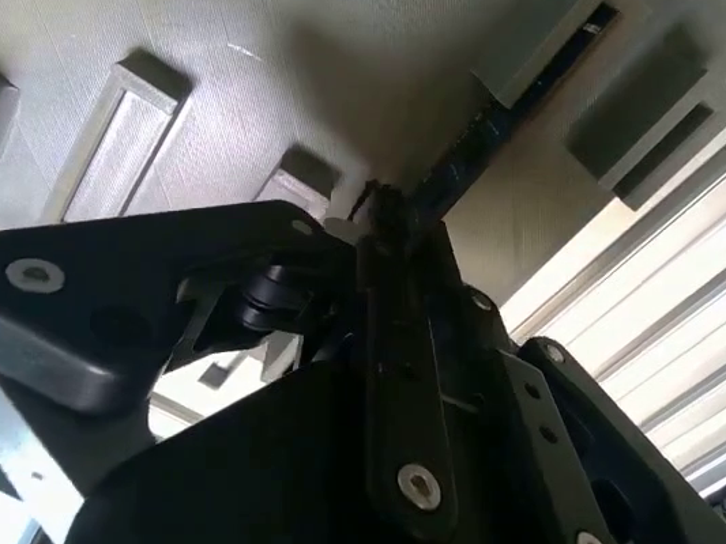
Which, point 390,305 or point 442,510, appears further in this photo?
point 390,305

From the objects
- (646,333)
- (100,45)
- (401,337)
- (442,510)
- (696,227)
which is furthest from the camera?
(646,333)

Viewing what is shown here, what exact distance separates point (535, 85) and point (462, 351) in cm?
6.9

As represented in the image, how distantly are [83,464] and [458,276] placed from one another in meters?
0.086

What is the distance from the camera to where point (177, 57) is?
5.46 inches

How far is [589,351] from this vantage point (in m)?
0.204

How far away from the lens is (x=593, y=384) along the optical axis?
0.108 m

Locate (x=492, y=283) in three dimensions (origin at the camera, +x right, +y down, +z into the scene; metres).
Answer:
(0.043, 0.004, 0.176)

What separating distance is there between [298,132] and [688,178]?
4.82 inches

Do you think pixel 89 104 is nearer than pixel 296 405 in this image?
No

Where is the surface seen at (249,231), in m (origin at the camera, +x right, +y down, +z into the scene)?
(-0.021, -0.008, 0.102)

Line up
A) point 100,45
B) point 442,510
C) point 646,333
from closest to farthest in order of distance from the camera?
point 442,510, point 100,45, point 646,333

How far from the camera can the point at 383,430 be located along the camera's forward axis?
69 mm

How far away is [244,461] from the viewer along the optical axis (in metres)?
0.066

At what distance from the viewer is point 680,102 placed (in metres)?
0.126

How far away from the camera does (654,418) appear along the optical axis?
0.735 feet

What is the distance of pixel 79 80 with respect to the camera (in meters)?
0.142

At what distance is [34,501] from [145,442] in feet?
0.044

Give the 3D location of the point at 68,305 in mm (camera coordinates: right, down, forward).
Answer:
(-38, 4, 71)

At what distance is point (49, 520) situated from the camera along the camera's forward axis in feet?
0.214

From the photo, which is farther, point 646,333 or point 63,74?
point 646,333

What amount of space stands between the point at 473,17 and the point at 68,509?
0.132 meters

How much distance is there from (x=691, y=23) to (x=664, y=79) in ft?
0.049
